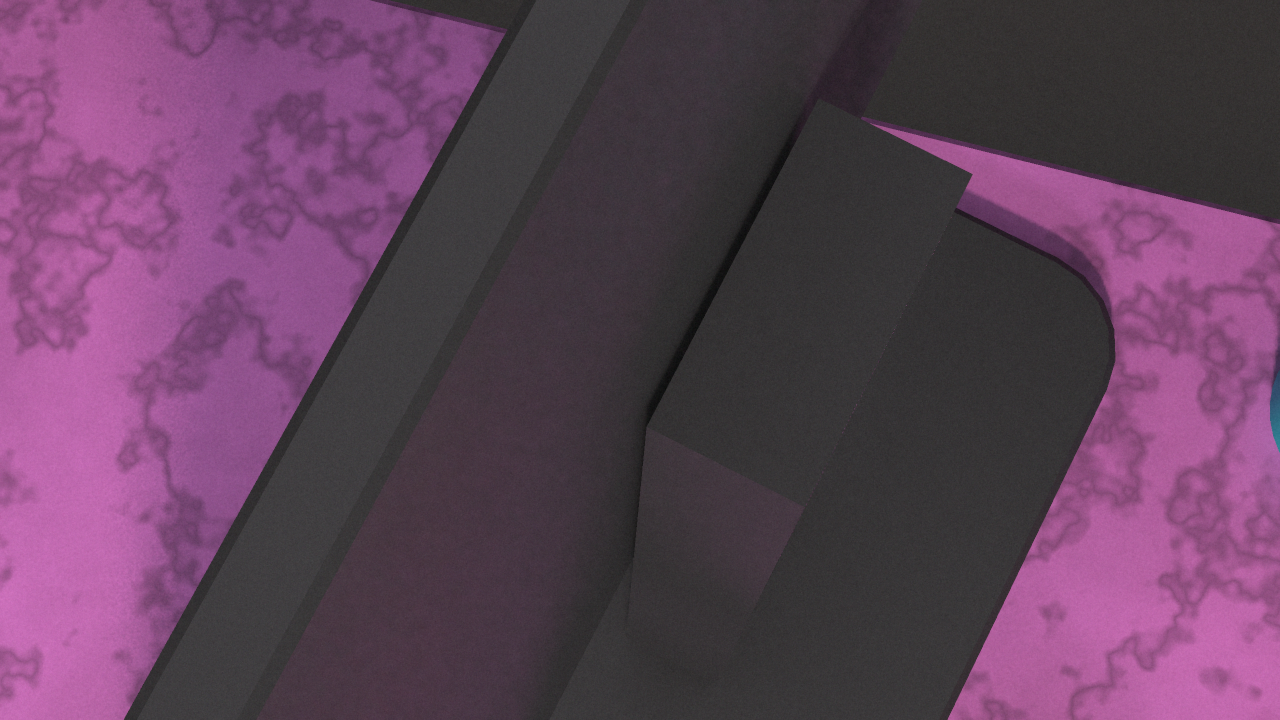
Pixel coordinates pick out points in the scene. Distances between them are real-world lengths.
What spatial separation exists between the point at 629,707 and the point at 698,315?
26.3 cm

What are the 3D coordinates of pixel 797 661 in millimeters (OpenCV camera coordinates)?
(39, 74, 618)

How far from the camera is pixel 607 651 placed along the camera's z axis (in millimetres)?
618

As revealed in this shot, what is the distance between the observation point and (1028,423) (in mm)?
632

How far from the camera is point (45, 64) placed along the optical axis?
65.9 centimetres

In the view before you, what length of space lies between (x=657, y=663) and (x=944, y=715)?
0.235 ft

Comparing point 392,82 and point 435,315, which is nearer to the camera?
point 435,315

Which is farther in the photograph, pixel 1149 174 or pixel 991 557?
pixel 1149 174

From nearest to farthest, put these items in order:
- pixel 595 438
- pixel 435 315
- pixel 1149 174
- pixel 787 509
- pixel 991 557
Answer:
1. pixel 435 315
2. pixel 595 438
3. pixel 787 509
4. pixel 991 557
5. pixel 1149 174

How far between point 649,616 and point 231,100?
0.19 m

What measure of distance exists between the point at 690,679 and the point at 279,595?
45.1 centimetres

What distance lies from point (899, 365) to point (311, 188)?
0.16 metres

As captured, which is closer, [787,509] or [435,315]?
[435,315]

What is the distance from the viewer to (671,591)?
1.645ft

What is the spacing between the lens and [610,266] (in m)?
0.24

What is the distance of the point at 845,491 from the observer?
628 mm

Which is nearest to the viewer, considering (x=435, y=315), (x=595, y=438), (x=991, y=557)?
(x=435, y=315)

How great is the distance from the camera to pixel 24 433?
63.8 centimetres

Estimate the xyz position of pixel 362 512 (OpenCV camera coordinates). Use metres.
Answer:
(-0.019, 0.011, 0.174)

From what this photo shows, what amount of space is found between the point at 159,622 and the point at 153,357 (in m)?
0.07

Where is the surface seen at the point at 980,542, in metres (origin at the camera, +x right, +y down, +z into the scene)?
(0.085, 0.045, 0.625)

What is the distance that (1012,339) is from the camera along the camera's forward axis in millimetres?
637

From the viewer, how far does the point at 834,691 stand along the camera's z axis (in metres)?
0.62
